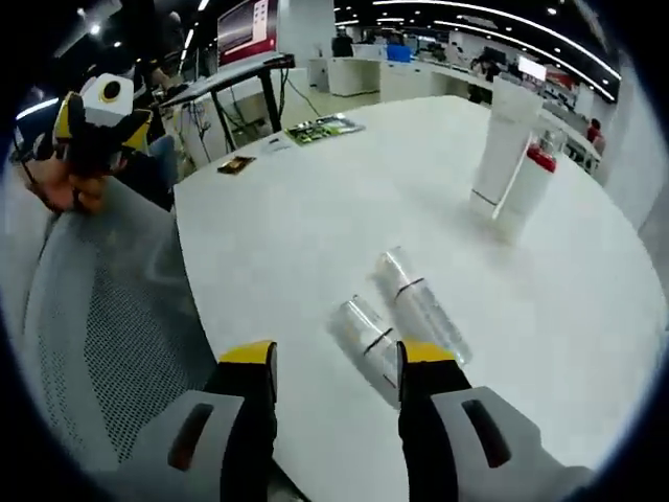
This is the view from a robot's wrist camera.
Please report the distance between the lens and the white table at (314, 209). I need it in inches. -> 10.9 inches
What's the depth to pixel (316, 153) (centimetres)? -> 37.5 centimetres
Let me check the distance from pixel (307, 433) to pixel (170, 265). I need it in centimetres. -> 26.8 centimetres
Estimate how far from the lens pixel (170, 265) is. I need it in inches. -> 9.6 inches
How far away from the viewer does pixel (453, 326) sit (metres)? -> 0.148 metres
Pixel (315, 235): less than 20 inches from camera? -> yes
